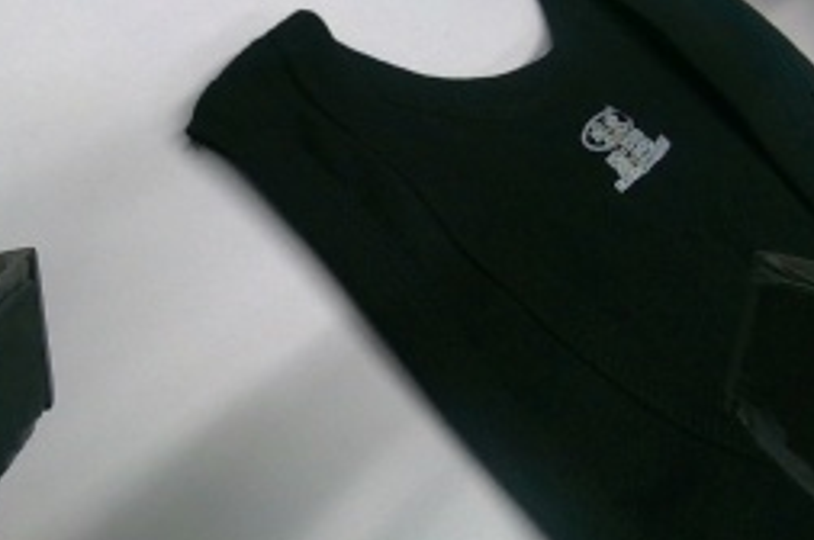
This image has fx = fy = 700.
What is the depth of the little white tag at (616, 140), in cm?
21.0
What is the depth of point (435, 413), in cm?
15.7
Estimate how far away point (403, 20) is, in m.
0.222
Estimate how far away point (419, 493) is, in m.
0.147
